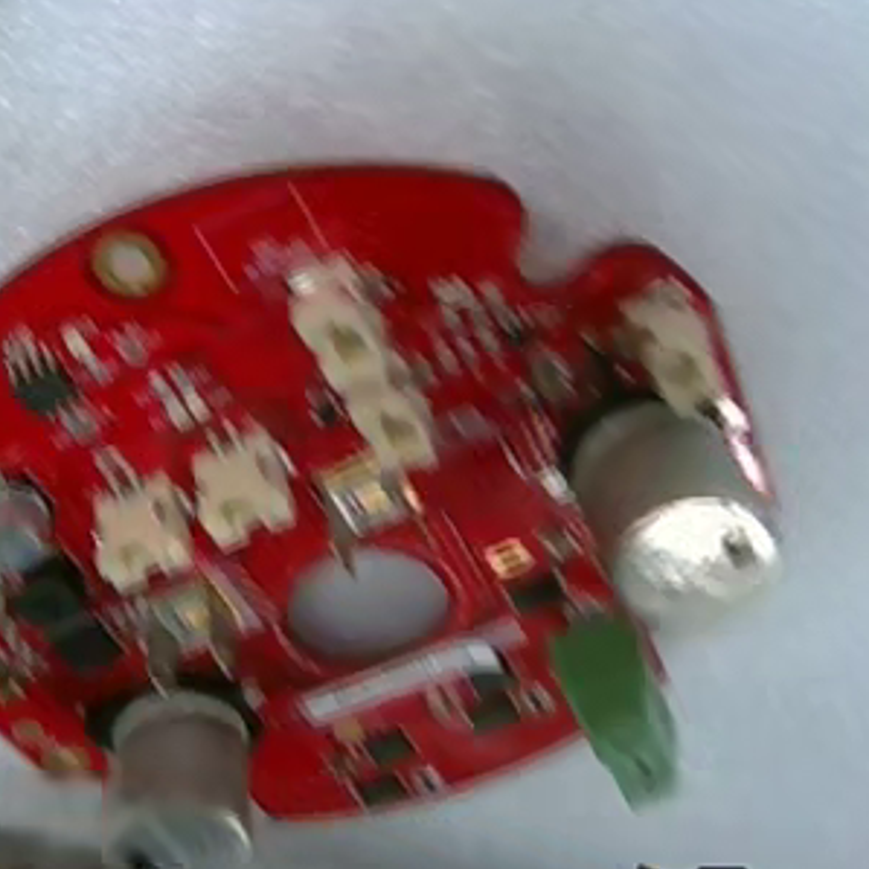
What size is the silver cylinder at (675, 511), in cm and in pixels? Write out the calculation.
True size ~ 2.1 cm
Opposite edges: (627, 408), (720, 608)
Size in the image = sqrt((720 - 627)**2 + (608 - 408)**2) = 221 px
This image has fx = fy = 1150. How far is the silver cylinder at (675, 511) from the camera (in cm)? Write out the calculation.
Depth = focal length * true size / size in the image = 1150 * 2.1 / 221 = 10.9 cm
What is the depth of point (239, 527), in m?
0.11
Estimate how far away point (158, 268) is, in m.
0.10
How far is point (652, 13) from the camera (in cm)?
10.8
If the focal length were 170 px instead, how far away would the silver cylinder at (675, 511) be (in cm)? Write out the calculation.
Depth = focal length * true size / size in the image = 170 * 2.1 / 221 = 1.6 cm
